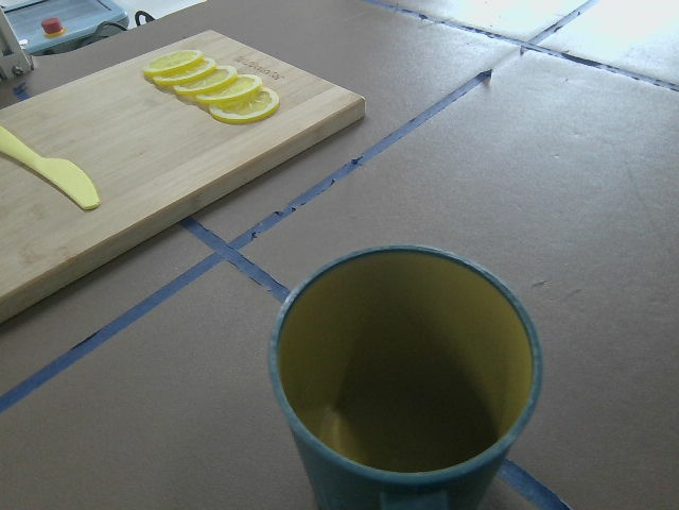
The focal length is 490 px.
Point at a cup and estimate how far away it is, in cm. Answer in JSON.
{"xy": [437, 414], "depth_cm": 22.6}
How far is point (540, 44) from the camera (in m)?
0.51
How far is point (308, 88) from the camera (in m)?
0.44
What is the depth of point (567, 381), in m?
0.24
